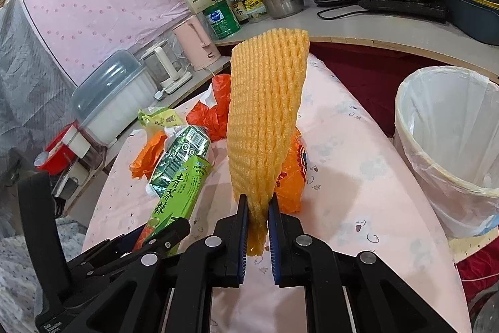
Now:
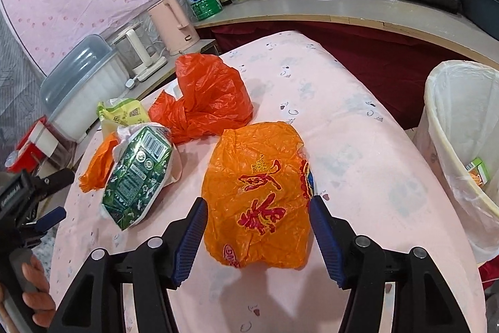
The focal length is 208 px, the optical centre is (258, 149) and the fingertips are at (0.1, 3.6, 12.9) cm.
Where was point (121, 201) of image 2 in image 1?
[167, 180]
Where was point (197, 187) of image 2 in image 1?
[227, 171]
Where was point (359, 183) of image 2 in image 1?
[339, 160]
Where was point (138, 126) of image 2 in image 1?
[180, 127]
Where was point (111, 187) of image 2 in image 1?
[159, 170]
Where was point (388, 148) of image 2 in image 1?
[362, 137]
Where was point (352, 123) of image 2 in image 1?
[338, 121]
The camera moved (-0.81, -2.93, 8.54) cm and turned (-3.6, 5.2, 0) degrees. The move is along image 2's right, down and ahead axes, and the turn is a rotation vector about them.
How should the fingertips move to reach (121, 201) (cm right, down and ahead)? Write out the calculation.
Match in image 1: (167, 180)
Lens distortion: too large to triangulate
Depth ≈ 19.0 cm
Right of the camera ≈ -15.2 cm
Down from the camera ≈ 5.7 cm
From the fingertips = (right, down, depth) − fingertips = (-15.2, 5.7, 19.0) − (0.1, 3.6, 12.9) = (-15.3, 2.1, 6.1) cm
Between the fingers? no
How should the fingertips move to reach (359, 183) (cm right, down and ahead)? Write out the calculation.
Match in image 1: (339, 160)
Lens distortion: too large to triangulate
Depth ≈ 15.3 cm
Right of the camera ≈ 8.2 cm
Down from the camera ≈ 2.7 cm
From the fingertips = (right, down, depth) − fingertips = (8.2, 2.7, 15.3) − (0.1, 3.6, 12.9) = (8.1, -0.9, 2.4) cm
Between the fingers? no
